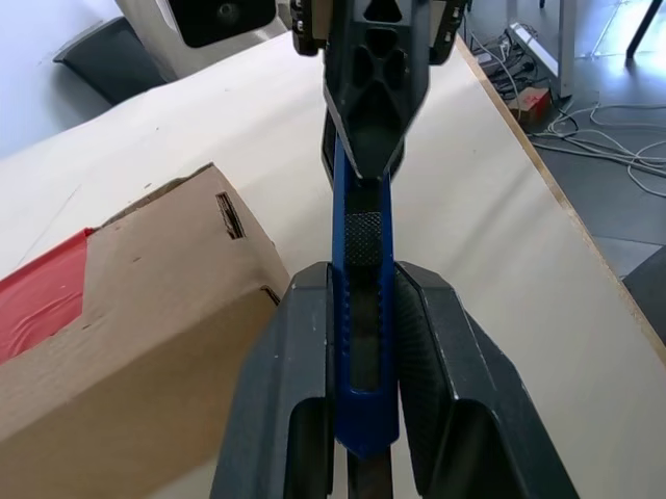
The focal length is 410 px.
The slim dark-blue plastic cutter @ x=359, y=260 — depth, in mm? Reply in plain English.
The slim dark-blue plastic cutter @ x=359, y=260 sits about 98 millimeters away.
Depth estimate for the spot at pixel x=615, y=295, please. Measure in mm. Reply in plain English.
About 144 millimeters.
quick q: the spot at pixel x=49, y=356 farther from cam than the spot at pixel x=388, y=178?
Yes.
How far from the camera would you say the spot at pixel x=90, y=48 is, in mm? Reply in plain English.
Close to 896 millimeters.
